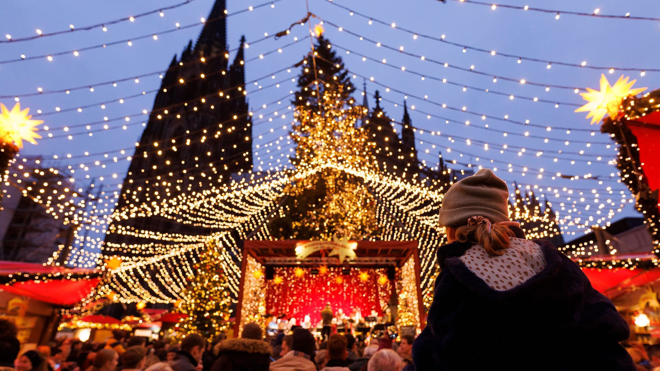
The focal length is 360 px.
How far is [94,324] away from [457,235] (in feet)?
80.6

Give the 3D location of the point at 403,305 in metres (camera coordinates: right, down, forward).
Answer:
(2.10, 3.44, 10.25)

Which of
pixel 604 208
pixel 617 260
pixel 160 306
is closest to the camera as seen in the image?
pixel 617 260

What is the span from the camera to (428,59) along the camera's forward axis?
289 inches

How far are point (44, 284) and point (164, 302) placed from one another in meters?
14.5

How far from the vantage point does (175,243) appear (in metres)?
35.9

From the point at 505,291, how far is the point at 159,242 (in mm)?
41126

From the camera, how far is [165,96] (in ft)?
147

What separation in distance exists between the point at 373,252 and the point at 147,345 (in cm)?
667

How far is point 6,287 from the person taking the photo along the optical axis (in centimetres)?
1016

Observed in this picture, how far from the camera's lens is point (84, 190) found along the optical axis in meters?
31.1

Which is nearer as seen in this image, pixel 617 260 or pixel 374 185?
pixel 617 260

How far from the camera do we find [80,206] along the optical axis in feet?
36.4

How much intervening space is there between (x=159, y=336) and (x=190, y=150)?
21845 millimetres

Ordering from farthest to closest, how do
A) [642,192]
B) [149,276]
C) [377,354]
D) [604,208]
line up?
1. [149,276]
2. [604,208]
3. [642,192]
4. [377,354]

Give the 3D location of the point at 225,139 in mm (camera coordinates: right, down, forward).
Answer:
(-12043, -5320, 41094)

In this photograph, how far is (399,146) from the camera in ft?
103

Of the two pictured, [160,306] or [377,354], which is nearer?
[377,354]

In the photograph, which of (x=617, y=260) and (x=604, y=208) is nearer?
(x=617, y=260)

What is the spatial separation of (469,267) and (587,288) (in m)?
0.38

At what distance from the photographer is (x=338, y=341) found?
12.2ft

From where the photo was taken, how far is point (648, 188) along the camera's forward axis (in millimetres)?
5926

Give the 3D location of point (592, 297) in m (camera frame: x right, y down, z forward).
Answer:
(0.77, 0.33, 1.05)
